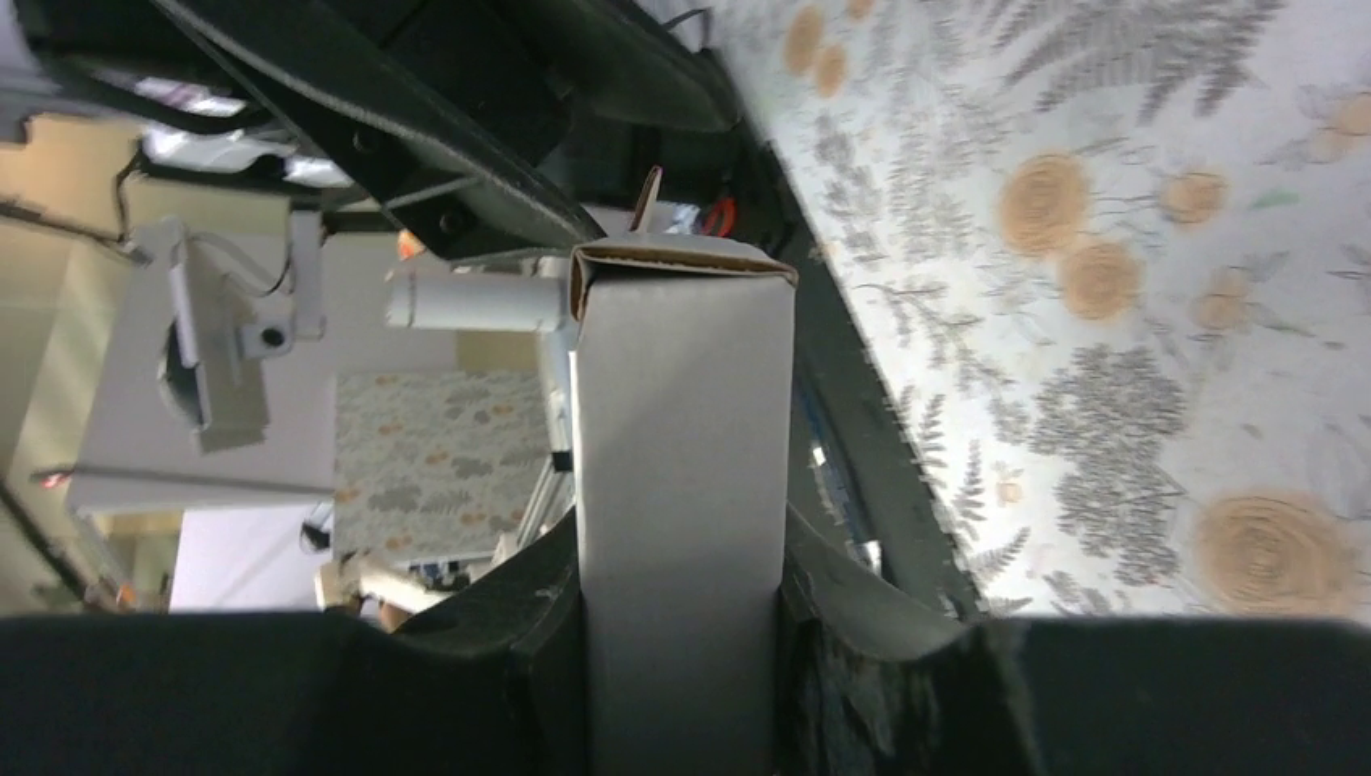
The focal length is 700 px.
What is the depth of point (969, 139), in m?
0.310
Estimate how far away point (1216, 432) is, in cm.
22.0
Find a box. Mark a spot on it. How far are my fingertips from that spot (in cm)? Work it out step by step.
Where the fingertips would meet: at (688, 482), depth ≈ 14.9 cm
Box: at (683, 298), depth ≈ 8.0 cm
Forward = object depth - fingertip depth = 8.0 - 14.9 = -6.9 cm
Right of the fingertips ≈ 0.0 cm
Down from the fingertips ≈ -3.0 cm
Total distance = sqrt(forward^2 + right^2 + down^2) = sqrt((-6.9)^2 + 0.0^2 + (-3.0)^2) = 7.5 cm
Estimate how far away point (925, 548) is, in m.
0.332
